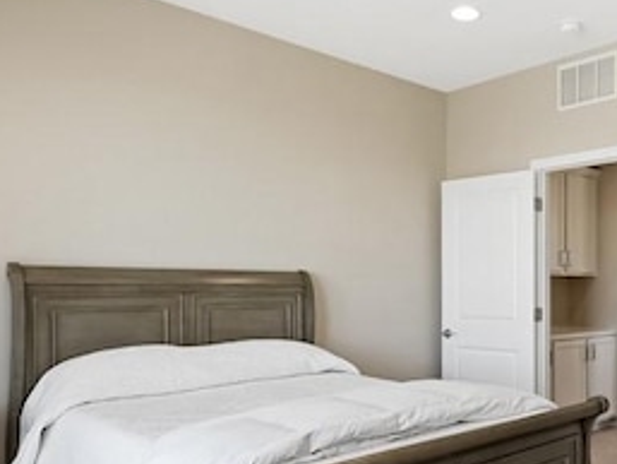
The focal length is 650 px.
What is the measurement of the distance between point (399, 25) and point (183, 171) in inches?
56.2

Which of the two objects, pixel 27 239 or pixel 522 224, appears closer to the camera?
pixel 27 239

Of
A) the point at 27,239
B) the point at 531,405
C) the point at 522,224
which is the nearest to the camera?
the point at 531,405

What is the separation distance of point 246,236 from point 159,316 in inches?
26.9

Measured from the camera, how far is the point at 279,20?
3913 millimetres

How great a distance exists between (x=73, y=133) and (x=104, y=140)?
0.44 feet

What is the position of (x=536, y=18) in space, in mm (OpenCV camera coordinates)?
(1254, -1171, 3465)

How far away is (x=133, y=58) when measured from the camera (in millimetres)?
3711

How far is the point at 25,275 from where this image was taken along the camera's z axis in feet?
10.7

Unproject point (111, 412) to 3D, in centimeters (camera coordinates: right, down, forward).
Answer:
(-68, 68, 264)

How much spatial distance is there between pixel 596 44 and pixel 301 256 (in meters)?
2.21

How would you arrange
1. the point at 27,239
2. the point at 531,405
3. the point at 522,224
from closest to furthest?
the point at 531,405, the point at 27,239, the point at 522,224

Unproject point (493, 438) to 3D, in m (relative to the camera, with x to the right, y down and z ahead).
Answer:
(0.59, 0.67, 1.97)

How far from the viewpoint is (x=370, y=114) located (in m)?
4.52

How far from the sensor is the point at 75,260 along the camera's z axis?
11.4ft

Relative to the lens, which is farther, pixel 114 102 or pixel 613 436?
pixel 613 436

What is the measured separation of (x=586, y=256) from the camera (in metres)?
5.40

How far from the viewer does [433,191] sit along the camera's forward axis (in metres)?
4.77

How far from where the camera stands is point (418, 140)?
4742 millimetres

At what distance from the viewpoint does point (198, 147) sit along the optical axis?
3844mm

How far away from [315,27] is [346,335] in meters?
1.87

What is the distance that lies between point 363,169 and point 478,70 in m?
1.03
